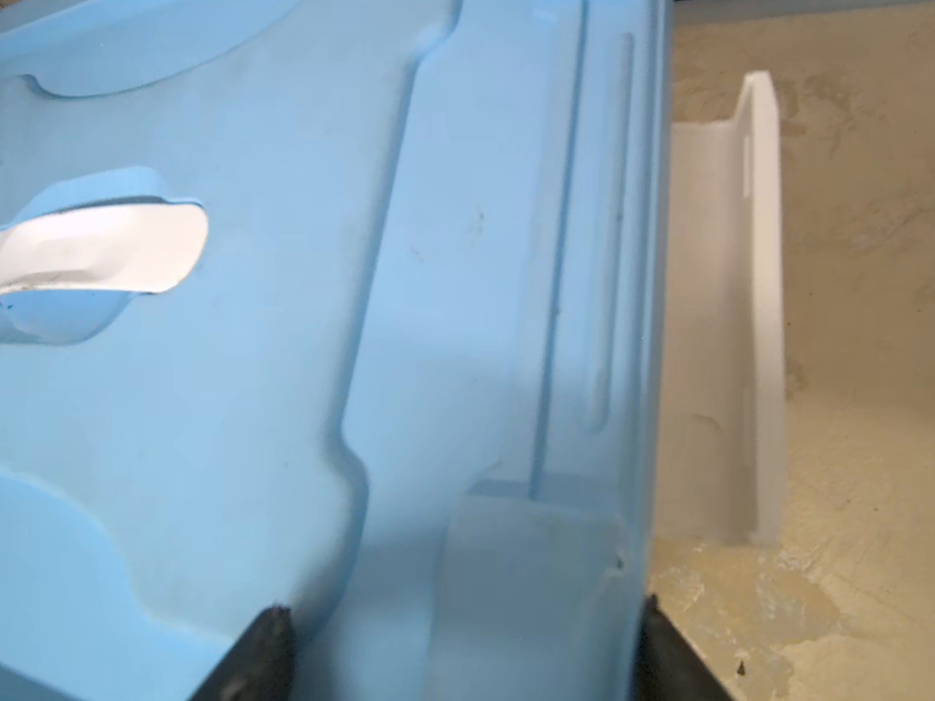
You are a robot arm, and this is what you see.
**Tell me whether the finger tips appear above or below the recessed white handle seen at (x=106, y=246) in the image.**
below

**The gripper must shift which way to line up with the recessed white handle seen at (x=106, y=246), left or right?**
left

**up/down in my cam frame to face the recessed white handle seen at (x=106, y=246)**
up

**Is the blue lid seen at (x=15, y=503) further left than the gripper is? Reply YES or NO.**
YES

